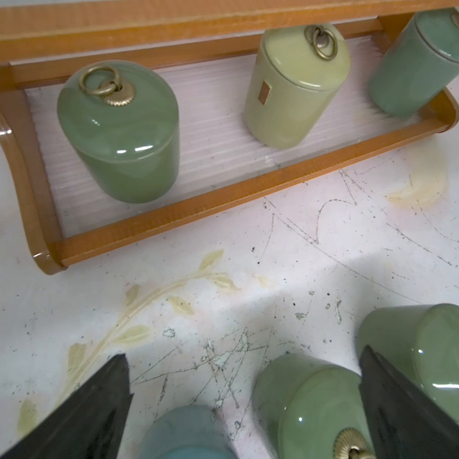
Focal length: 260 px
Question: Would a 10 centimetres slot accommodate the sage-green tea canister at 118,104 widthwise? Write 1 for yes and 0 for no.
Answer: 1

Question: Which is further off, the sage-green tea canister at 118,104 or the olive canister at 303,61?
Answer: The olive canister is the more distant one.

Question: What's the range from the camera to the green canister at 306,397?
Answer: Somewhere near 6.1 inches.

